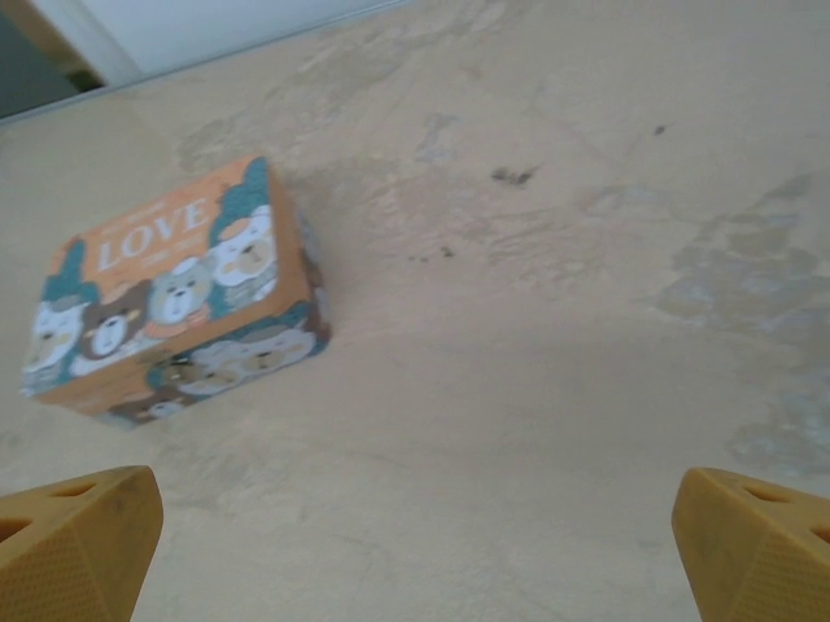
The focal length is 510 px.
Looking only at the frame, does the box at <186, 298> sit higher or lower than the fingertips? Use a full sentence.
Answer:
The box at <186, 298> is higher in the frame.
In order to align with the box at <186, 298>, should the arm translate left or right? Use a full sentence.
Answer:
Horizontally, the box at <186, 298> is offset from the gripper to the left.
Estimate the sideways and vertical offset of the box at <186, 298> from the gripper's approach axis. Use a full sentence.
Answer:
To line the gripper up with the box at <186, 298> in its own frame, it should move 13.4 centimeters to the left and 5.5 centimeters down.
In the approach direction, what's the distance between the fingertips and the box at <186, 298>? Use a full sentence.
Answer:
The approach-axis offset between the TCP and the box at <186, 298> is 19.5 centimeters.
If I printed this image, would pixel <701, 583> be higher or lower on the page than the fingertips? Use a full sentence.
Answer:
In the image, pixel <701, 583> appears lower than the fingertips.
